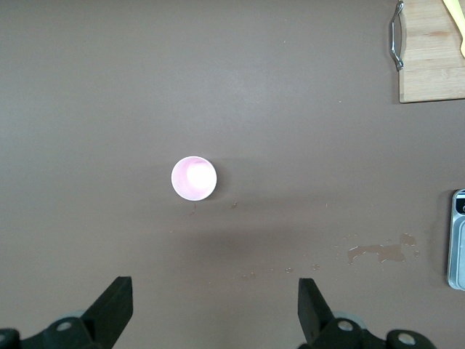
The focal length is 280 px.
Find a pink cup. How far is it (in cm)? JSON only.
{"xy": [192, 174], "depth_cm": 54.8}
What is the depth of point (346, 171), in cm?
55.2
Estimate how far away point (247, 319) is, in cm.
59.7
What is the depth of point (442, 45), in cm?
50.9
